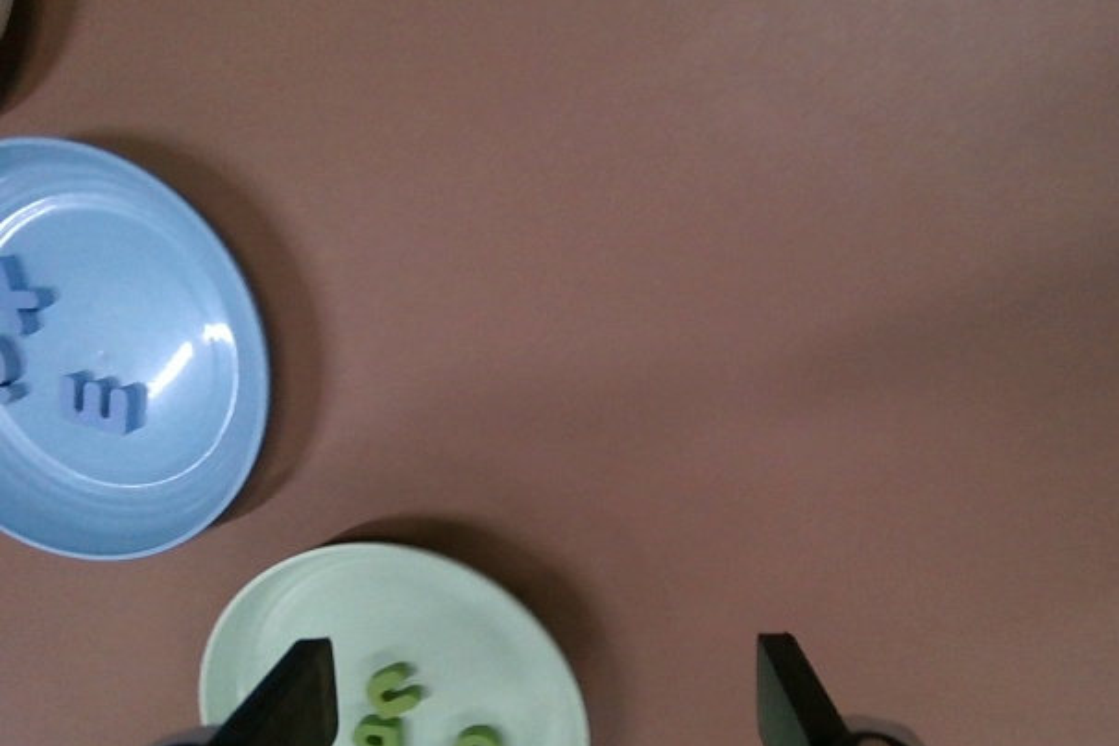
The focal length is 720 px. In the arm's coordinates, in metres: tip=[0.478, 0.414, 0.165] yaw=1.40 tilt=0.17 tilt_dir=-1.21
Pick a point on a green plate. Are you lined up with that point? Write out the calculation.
Green plate: at (392, 602)
Going straight down, the gripper lands at: (622, 438)
Error right in the image ≈ -0.115 m
Error up in the image ≈ -0.087 m
Image right, in the arm's axes = (cos(yaw), sin(yaw)) = (cos(1.40), sin(1.40)) = (0.170, 0.985)
Image up, in the arm's axes = (-sin(yaw), cos(yaw)) = (-0.985, 0.170)
Move = error right · image right + error up · image up = -0.115 · (0.170, 0.985) + (-0.087) · (-0.985, 0.170) = (0.066, -0.128) m
New position = tip + move = (0.478, 0.414) + (0.066, -0.128) = (0.544, 0.286) m
Length of the move = √(0.066² + (-0.128)²) = 0.144 m
Lined up (within 0.02 m)? 0.144 ≥ 0.02, so no
